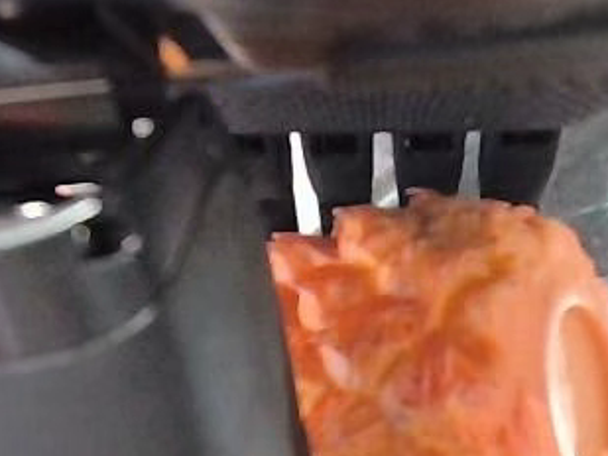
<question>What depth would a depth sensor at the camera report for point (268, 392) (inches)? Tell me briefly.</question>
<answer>Looks like 2.6 in.</answer>
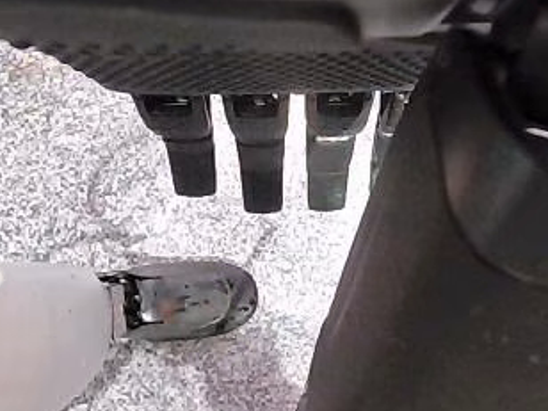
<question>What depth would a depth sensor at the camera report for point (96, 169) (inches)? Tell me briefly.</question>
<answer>Looks like 19.6 in.</answer>
